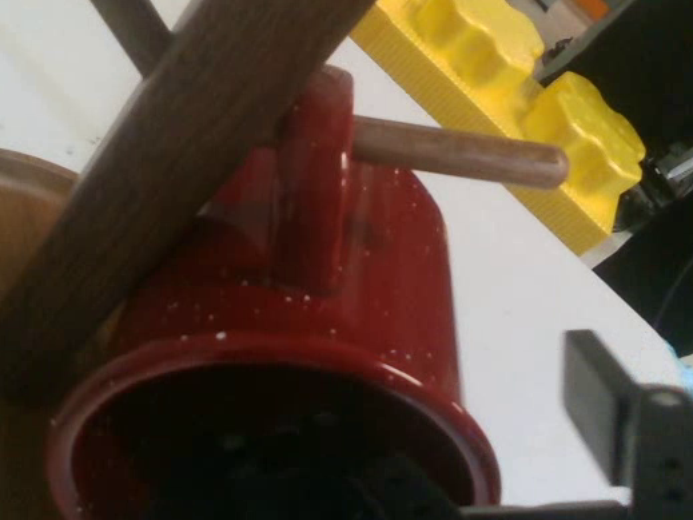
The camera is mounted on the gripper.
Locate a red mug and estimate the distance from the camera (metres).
347,310, 0.15m
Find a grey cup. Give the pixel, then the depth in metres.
I can't find the grey cup in this picture.
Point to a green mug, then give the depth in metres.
I can't see the green mug here.
